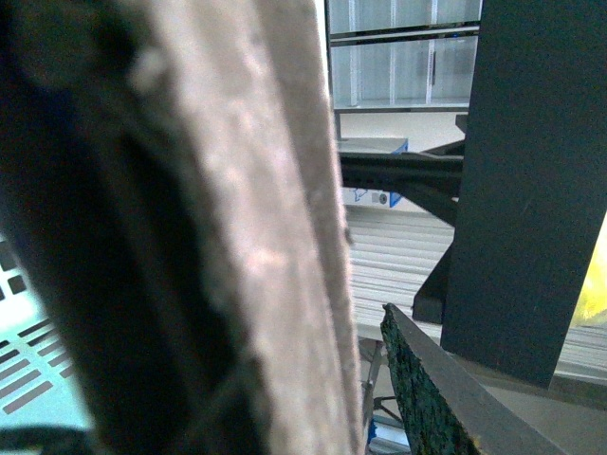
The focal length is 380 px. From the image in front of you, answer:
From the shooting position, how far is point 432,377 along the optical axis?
0.073 metres

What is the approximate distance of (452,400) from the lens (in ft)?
0.221

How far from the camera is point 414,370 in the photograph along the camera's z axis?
3.16 inches

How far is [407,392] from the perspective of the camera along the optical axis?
86mm

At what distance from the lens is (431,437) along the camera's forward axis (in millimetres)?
74

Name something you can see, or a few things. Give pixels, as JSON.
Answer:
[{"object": "blurred brown band", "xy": [256, 217]}]

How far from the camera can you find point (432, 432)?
7.3cm

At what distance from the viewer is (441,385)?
7.1 centimetres
